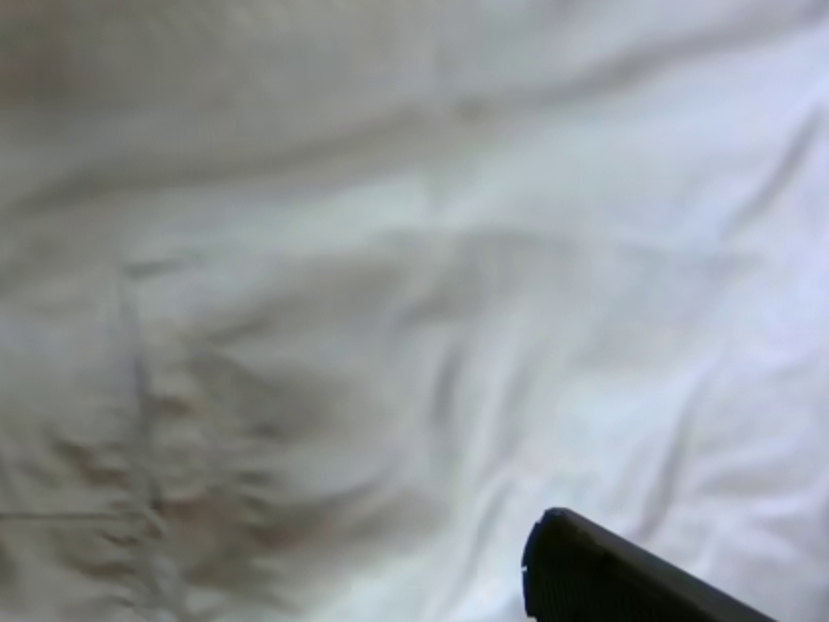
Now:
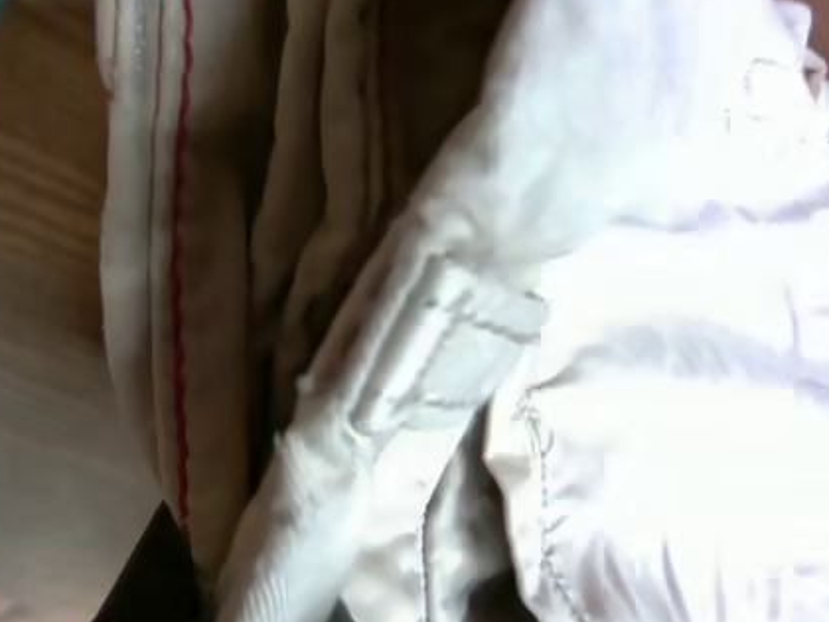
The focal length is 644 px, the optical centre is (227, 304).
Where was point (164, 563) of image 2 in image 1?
on the gripper
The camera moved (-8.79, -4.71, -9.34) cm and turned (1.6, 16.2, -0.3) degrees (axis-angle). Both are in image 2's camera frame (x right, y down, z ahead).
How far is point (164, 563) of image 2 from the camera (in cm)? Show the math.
Same point in image 1: it moves with the camera, so can't triangulate
Estimated depth ≈ 7.1 cm
